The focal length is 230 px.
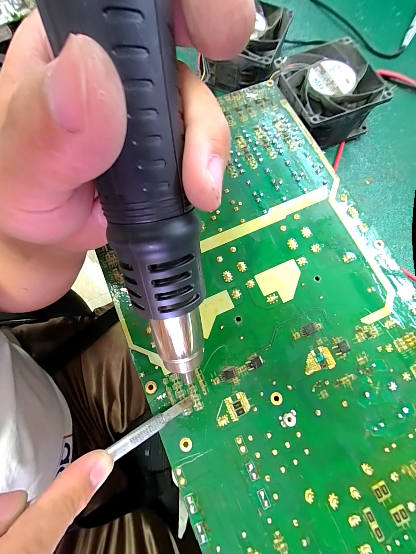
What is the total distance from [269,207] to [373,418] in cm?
15.6

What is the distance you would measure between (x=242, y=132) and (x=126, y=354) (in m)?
0.34

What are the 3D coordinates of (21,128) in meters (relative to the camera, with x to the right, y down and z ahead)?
(-0.042, -0.034, 0.052)

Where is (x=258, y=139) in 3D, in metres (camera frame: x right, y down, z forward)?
(0.043, -0.116, 0.194)

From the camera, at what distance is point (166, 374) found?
0.15m

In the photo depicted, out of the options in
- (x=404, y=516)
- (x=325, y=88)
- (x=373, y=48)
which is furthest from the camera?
(x=373, y=48)

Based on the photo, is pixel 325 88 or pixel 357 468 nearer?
pixel 357 468

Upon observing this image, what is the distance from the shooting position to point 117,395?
369 millimetres

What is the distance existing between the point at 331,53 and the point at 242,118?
112 millimetres

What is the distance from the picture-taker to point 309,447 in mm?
140

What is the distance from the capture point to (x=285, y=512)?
0.13m

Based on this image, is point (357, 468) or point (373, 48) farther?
point (373, 48)

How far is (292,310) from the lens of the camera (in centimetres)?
15.9

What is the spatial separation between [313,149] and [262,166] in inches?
1.81

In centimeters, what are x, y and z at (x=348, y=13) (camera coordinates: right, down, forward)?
(17.4, -32.8, 28.6)

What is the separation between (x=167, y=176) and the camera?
0.07m

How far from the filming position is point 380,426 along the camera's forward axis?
0.14m

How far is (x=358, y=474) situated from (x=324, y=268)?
0.416 ft

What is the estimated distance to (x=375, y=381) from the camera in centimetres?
14.8

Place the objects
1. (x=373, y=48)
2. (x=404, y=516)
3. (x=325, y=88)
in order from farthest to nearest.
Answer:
1. (x=373, y=48)
2. (x=325, y=88)
3. (x=404, y=516)

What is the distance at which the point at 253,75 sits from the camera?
0.23m
